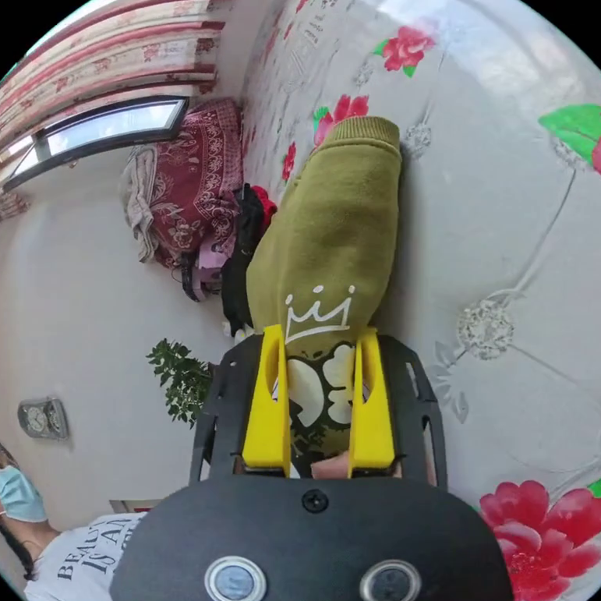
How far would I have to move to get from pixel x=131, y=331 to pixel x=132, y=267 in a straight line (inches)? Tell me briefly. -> My estimate is 17.0 inches.
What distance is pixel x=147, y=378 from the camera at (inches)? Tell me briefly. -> 44.9 inches, roughly.
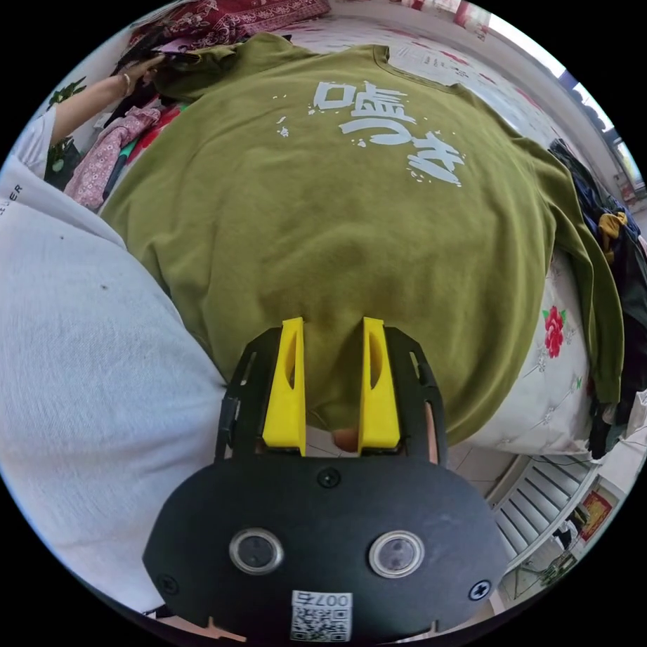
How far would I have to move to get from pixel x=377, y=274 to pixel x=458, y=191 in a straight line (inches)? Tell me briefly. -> My estimate is 6.2 inches.
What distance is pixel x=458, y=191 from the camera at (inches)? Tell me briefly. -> 6.5 inches, roughly.
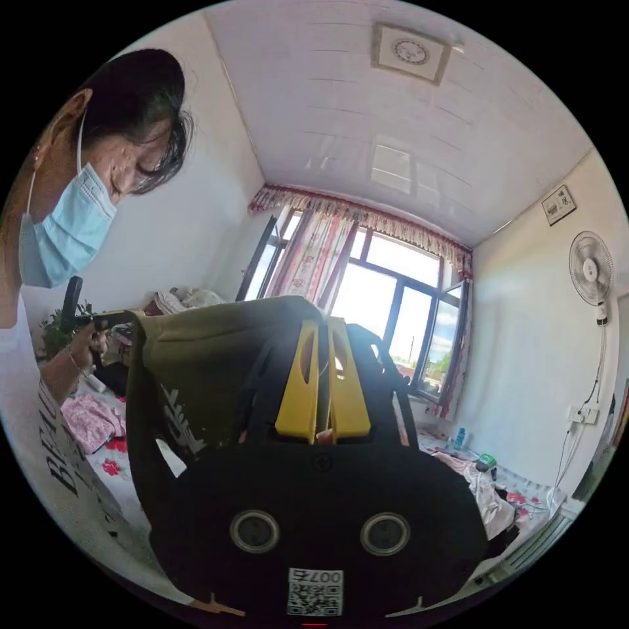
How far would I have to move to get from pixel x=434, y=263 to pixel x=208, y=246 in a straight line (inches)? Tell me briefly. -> My estimate is 129.9 inches.
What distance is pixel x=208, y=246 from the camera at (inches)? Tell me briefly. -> 68.3 inches, roughly.
